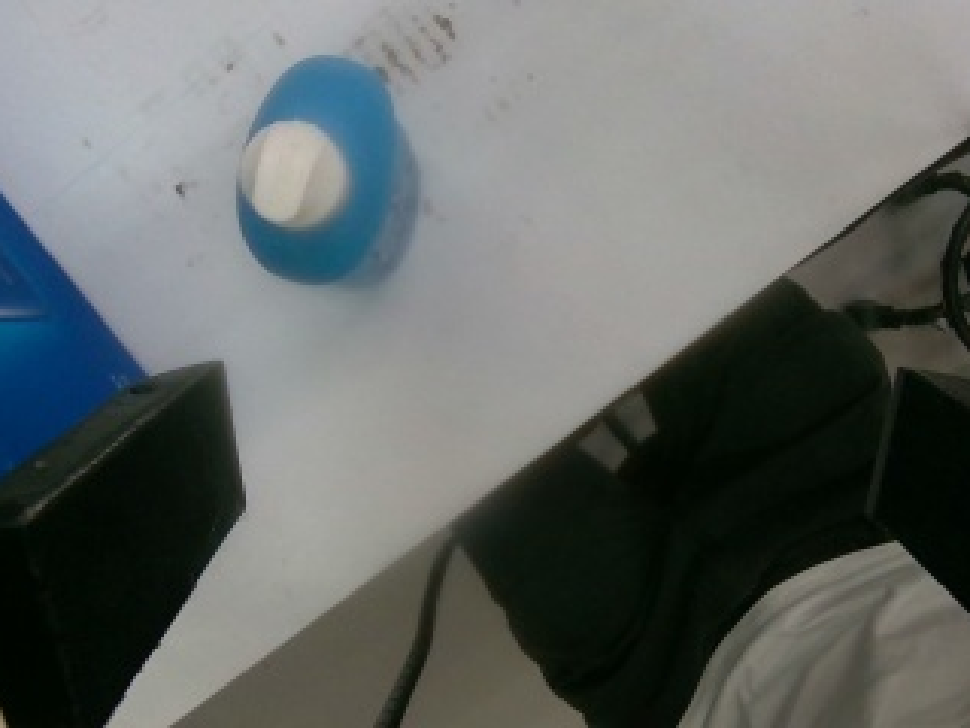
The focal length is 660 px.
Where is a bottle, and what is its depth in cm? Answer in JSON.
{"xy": [328, 174], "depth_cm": 20.6}
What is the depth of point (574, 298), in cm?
40.6
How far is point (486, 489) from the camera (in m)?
0.419
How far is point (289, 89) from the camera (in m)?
0.225
